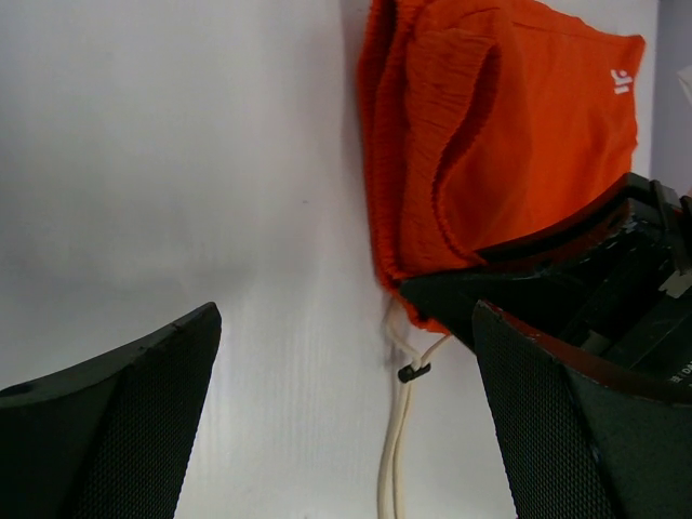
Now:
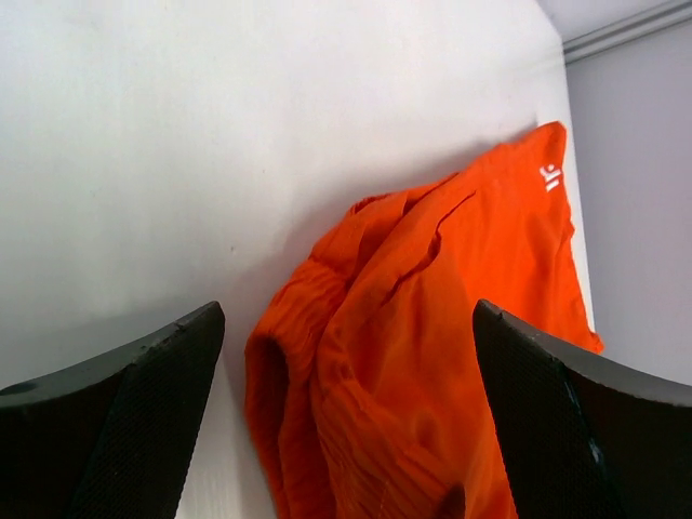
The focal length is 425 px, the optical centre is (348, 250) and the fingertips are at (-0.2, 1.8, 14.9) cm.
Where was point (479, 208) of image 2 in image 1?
[545, 48]
